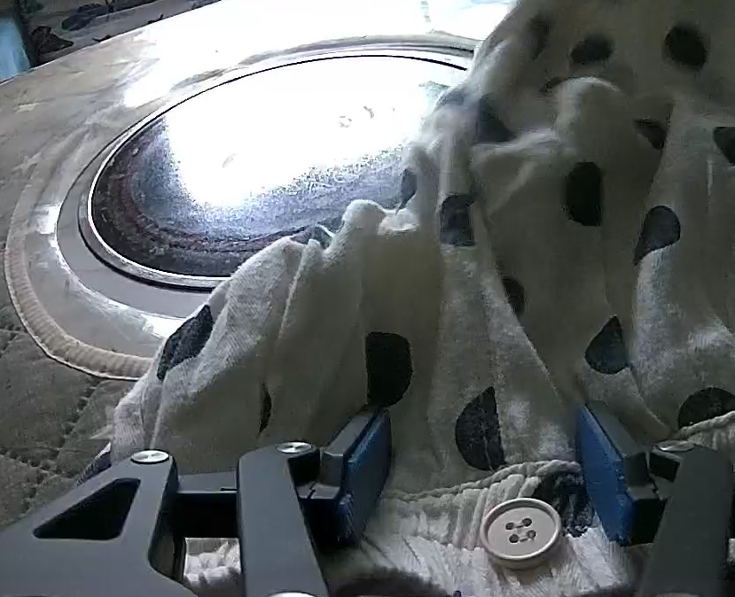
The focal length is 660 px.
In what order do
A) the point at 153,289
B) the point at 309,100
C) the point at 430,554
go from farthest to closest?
1. the point at 309,100
2. the point at 153,289
3. the point at 430,554

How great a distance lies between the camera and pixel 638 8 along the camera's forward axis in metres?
0.201

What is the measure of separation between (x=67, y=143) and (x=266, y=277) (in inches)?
11.13

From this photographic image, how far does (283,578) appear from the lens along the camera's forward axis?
71 millimetres

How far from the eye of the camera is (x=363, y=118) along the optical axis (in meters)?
0.328

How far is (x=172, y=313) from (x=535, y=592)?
6.44 inches

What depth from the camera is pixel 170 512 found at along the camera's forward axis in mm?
89

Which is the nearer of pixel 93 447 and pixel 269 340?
pixel 269 340

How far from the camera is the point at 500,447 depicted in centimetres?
13.5

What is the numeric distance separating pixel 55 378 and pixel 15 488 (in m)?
0.045

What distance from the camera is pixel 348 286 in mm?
151

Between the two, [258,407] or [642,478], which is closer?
[642,478]

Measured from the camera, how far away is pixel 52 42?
1464 mm

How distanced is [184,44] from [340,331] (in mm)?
411

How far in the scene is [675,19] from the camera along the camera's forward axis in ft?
0.660

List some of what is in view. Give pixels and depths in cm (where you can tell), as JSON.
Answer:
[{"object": "polka-dot pants", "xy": [623, 188], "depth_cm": 17.8}, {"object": "pale button", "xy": [524, 535], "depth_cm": 11.5}, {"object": "round glass plate", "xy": [269, 170]}]

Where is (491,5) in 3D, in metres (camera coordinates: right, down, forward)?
(0.087, -0.219, 0.451)

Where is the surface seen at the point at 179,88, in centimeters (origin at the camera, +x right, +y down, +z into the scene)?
(-12.6, -13.4, 40.3)
